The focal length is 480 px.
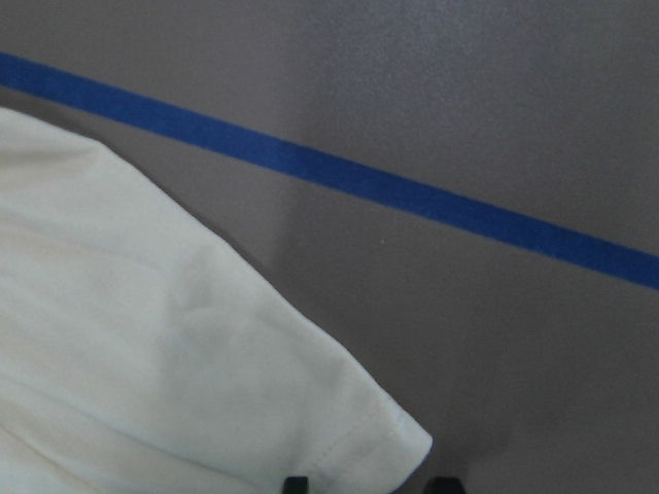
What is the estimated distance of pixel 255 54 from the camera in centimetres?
14.9

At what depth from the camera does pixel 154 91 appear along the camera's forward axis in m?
0.149

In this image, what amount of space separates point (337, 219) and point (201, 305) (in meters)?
0.050

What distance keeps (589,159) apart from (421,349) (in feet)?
0.263

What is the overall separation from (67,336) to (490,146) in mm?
146

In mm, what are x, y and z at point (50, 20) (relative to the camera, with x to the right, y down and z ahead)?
(-88, -71, 148)

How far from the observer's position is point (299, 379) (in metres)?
0.150

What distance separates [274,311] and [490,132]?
8.8 cm

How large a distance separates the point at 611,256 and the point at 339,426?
101mm

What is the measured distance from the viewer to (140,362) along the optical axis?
15.0 cm

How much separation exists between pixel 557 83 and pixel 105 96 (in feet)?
0.464

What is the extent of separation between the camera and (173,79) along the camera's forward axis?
149 millimetres

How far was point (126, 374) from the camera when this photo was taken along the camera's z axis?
15.0 centimetres

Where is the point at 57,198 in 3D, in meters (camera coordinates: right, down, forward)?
(-0.085, -0.015, 0.148)

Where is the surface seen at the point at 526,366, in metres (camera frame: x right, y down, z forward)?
(0.062, 0.039, 0.152)

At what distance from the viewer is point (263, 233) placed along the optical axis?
150 mm

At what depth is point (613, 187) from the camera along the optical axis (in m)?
0.150

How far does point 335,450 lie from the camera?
0.147 metres
